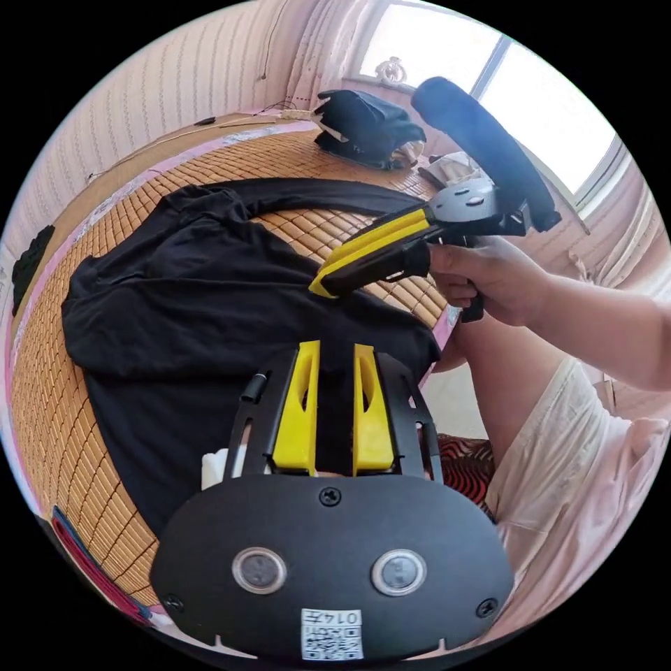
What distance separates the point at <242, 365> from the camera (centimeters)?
Close to 18.9 cm.
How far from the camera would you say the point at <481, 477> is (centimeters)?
Roughly 22.1 cm.
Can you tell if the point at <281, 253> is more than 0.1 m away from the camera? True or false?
true
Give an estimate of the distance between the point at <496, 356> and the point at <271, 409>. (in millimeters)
Estimated: 343 mm.
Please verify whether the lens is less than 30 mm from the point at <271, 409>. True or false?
false
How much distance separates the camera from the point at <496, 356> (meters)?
Around 0.261 m.
